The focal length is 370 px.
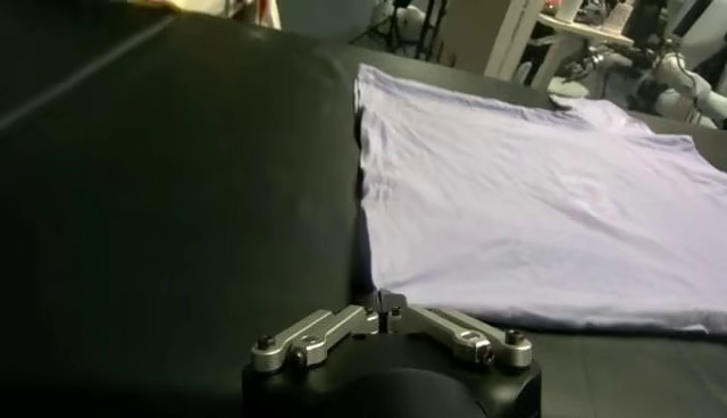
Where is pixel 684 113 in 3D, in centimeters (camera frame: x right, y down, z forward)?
(148.5, -45.1, 171.3)

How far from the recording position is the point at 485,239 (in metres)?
0.311

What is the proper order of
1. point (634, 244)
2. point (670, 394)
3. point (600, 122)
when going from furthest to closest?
point (600, 122) > point (634, 244) > point (670, 394)

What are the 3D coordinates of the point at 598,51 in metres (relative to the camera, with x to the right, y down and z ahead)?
(1.276, -0.866, 2.017)

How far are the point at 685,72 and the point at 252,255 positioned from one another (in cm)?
193.4

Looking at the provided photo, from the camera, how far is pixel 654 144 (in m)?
0.556

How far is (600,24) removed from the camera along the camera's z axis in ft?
4.513

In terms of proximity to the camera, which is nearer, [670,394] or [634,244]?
[670,394]

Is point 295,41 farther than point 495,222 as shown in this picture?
Yes

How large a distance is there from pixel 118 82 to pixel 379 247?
32.7 cm

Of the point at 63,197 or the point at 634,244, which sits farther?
the point at 634,244

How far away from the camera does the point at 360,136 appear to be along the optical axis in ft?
1.294

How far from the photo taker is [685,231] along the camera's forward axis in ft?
1.274

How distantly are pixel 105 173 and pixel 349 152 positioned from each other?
205 mm

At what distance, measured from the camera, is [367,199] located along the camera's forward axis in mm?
318

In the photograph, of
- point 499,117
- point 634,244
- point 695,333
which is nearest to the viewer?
point 695,333

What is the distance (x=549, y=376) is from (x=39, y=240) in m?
0.325

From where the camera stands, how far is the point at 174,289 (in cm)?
22.1

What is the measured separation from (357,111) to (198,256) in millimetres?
264

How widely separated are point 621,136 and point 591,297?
0.382m

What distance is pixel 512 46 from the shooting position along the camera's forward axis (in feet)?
4.172

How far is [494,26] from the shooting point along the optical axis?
4.181ft

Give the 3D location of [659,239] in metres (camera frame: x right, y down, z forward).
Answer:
(0.292, 0.028, 0.365)
